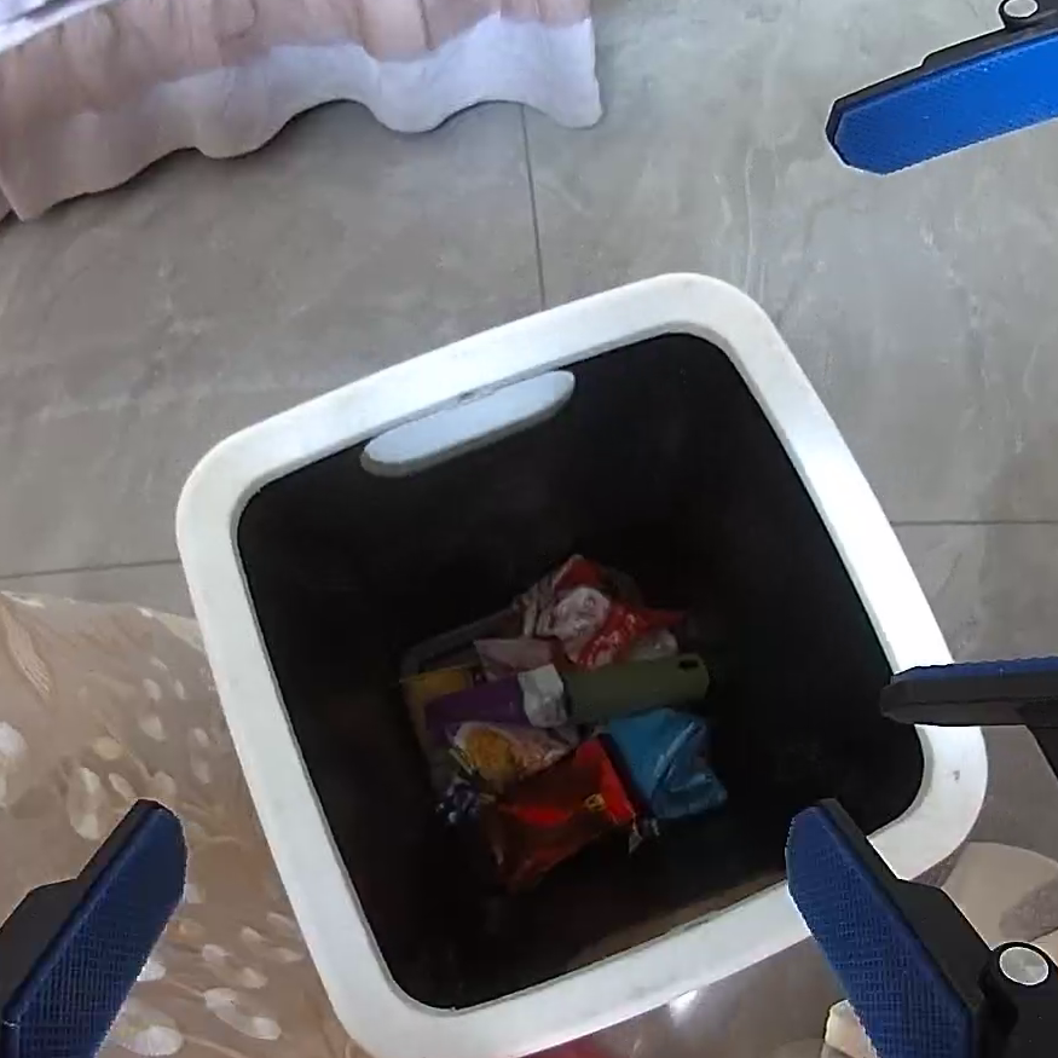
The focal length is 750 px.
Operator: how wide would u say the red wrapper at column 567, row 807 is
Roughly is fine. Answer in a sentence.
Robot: It measures about 5 centimeters.
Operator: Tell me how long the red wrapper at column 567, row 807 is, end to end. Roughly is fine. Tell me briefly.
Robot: Around 8 centimeters, longest side.
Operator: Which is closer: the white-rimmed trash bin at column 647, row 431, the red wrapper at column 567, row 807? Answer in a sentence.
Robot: It looks like the white-rimmed trash bin is nearer.
